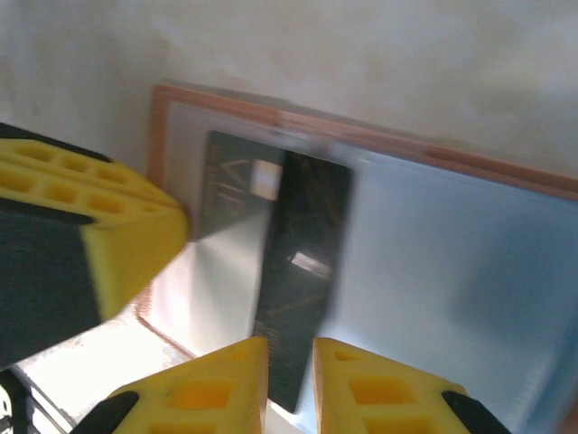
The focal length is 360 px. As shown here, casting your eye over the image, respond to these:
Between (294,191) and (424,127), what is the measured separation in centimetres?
4.1

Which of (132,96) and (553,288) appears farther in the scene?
(132,96)

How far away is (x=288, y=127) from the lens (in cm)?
11.0

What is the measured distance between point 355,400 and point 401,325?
0.04 metres

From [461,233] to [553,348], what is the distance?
32 mm

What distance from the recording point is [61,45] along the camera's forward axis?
0.531ft

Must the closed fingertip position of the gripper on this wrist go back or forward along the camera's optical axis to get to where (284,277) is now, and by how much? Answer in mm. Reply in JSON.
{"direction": "forward", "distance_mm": 23}

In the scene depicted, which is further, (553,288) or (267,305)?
(267,305)

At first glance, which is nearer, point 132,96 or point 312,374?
point 312,374

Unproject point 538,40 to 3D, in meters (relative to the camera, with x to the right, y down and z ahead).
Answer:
(0.054, -0.039, 0.076)

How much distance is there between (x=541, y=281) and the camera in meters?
0.08

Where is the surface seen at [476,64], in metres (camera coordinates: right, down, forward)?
(0.044, -0.036, 0.082)

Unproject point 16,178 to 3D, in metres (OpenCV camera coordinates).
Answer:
(-0.077, -0.012, 0.100)

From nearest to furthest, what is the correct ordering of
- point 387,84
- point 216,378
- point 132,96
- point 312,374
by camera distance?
point 216,378
point 387,84
point 312,374
point 132,96

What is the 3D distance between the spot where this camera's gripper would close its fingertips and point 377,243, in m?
0.04

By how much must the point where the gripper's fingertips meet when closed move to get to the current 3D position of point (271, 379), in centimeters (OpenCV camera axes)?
(-0.7, 2.1, 3.3)

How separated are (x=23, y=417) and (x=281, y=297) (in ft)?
0.94

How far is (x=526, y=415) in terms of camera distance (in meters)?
0.09

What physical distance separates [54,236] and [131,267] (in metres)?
0.02

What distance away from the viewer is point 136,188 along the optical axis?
0.13 m

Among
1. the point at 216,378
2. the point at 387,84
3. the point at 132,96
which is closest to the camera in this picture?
the point at 216,378

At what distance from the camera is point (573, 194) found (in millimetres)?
76

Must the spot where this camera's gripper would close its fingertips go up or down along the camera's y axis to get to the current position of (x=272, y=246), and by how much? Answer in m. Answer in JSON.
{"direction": "up", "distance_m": 0.027}

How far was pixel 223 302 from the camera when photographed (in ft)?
0.46

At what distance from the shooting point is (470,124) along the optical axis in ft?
0.28

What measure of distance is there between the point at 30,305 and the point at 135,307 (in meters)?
0.07

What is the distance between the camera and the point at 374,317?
0.338 ft
